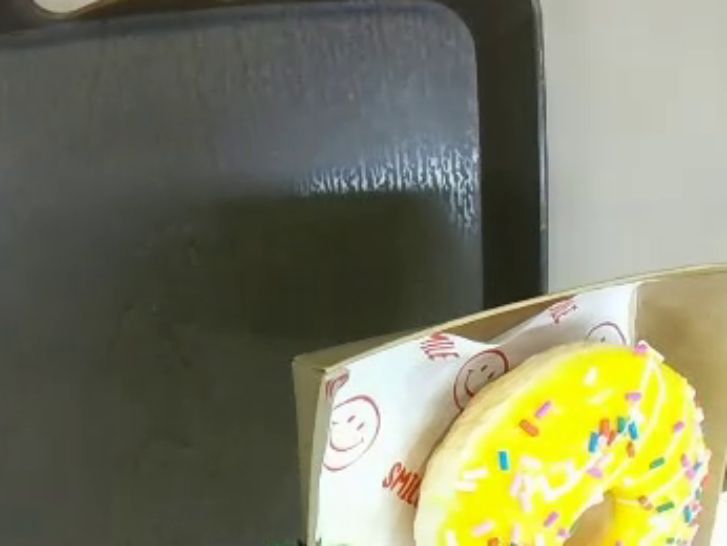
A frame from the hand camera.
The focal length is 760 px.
Which object lies further away from the lens, the box @ (719,305) or the spot at (171,255)?
Answer:
The spot at (171,255)
Which object lies further away from the lens, the spot at (635,526) or the spot at (511,200)?
Answer:
The spot at (511,200)
Which object lies further away from the lens, the yellow donut @ (568,505) or the spot at (599,17)?
Answer:
The spot at (599,17)
Which object lies further away from the lens, the spot at (438,15) or the spot at (576,488)?
Answer:
The spot at (438,15)
How far does the spot at (608,490) lie from the point of view of this shot?
Answer:
18.1 cm
what is distance between the box @ (719,305) and the spot at (171,255)
Answer:
20.0 cm
